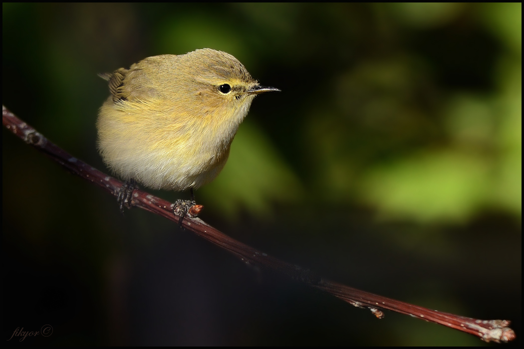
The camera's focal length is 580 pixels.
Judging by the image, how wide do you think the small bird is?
5.4cm wide.
